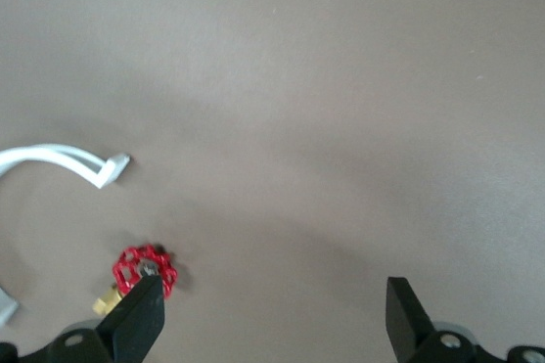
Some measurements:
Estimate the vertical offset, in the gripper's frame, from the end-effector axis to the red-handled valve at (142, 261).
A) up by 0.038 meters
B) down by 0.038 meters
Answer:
B
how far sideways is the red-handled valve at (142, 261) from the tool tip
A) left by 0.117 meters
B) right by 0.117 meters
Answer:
A
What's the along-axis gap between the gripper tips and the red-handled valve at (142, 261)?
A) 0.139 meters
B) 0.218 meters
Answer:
A
